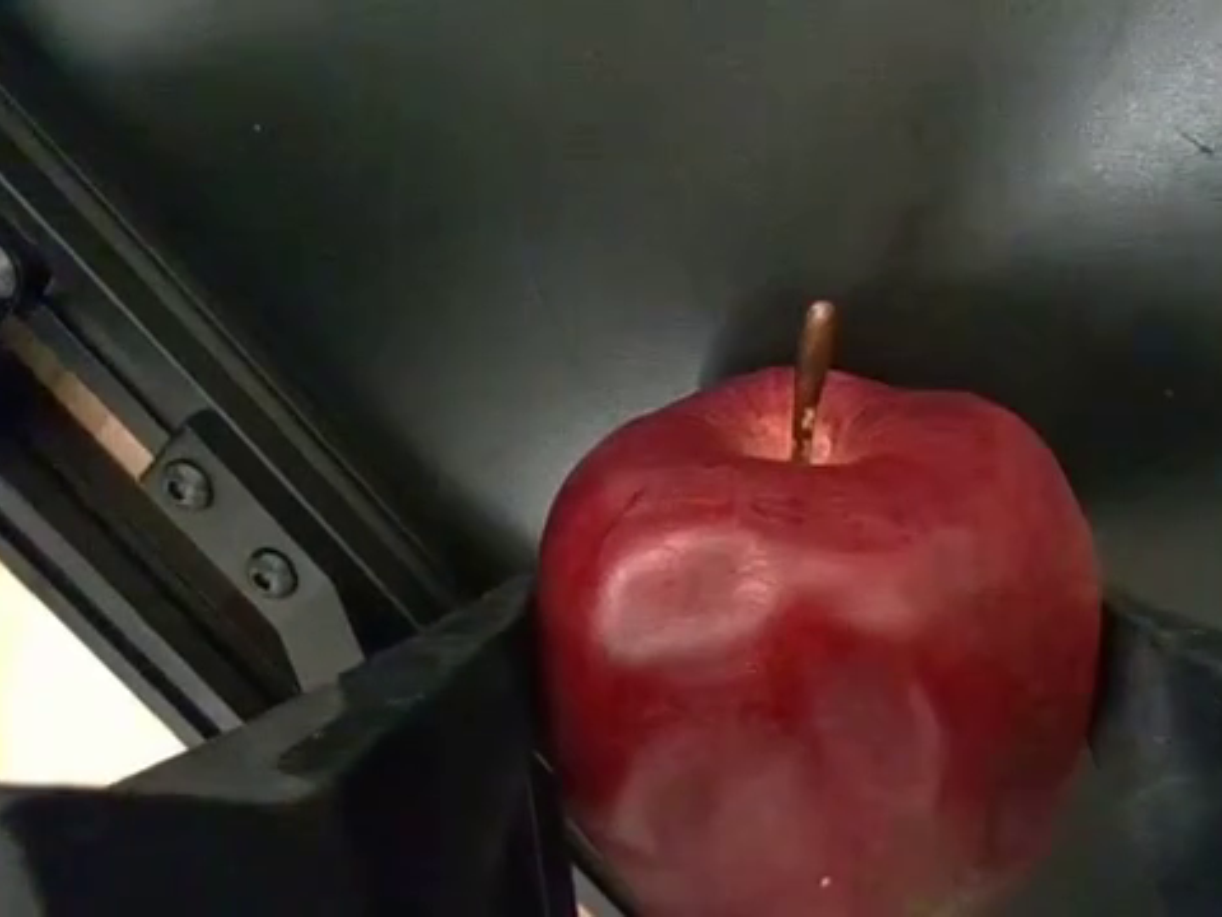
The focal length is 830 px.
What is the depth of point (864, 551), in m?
0.076
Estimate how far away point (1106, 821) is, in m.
0.145
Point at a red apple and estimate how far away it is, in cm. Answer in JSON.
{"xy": [818, 622], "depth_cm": 7.5}
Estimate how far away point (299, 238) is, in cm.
14.1
